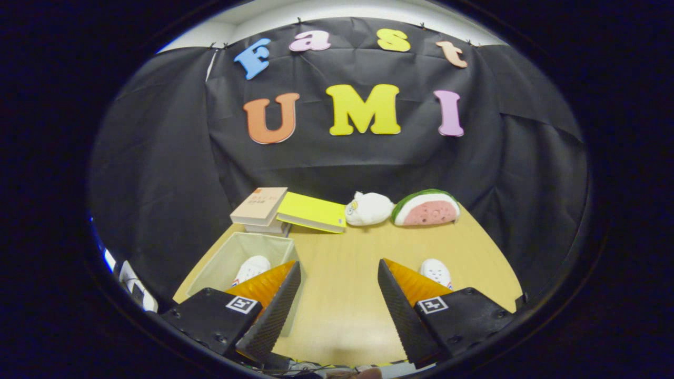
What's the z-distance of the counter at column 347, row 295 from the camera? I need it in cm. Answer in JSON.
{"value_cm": 37.3}
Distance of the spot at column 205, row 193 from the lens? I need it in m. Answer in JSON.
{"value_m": 0.799}
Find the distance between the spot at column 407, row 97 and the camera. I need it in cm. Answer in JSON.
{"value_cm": 68.8}
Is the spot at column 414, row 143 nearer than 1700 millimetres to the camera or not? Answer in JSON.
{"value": true}
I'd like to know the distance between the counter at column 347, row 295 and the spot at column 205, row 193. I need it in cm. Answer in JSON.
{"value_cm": 101.3}
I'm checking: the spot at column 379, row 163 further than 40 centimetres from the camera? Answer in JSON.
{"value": true}
